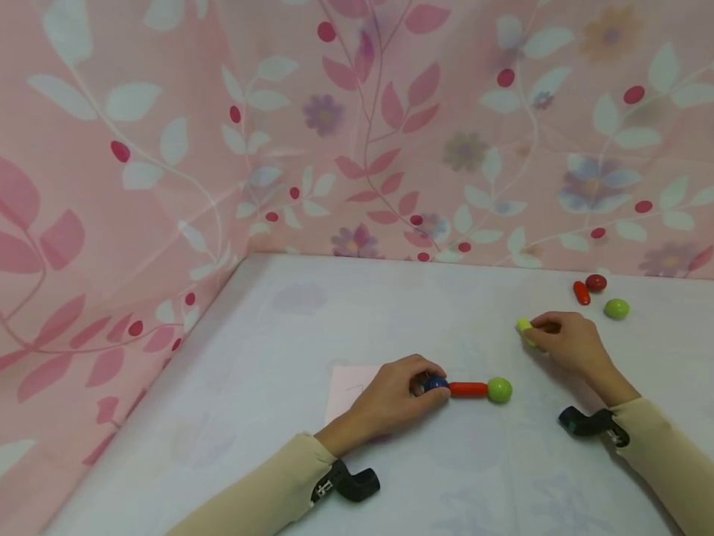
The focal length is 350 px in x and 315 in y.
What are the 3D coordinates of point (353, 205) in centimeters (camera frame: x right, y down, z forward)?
(-0.6, -12.6, 64.1)

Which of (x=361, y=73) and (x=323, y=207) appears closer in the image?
(x=361, y=73)

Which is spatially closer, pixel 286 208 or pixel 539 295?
pixel 539 295

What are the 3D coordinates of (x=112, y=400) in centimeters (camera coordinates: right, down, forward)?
(-30.3, 18.4, 47.9)

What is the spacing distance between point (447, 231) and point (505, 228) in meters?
0.105

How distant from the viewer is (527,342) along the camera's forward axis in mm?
508

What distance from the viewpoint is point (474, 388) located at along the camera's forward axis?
458mm

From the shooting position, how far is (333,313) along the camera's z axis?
609 mm

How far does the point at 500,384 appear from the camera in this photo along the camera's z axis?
1.465ft

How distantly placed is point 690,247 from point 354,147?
23.91 inches

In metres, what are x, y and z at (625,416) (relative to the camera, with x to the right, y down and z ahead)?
(0.304, 0.187, 0.359)

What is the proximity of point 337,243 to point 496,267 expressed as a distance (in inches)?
12.97

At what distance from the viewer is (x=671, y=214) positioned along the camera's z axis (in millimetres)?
509

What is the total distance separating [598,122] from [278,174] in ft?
1.694

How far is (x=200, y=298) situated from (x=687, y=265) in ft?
2.872

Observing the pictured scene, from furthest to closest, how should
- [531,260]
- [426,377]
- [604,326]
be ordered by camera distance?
[531,260] → [604,326] → [426,377]

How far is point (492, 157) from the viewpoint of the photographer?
1.741 feet

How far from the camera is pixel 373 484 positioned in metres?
0.386

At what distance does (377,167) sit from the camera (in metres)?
0.554

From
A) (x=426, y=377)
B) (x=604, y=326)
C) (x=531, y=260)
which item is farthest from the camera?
(x=531, y=260)

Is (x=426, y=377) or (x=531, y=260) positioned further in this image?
(x=531, y=260)

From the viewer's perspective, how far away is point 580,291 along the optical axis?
572 millimetres

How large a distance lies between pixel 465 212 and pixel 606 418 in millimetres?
399
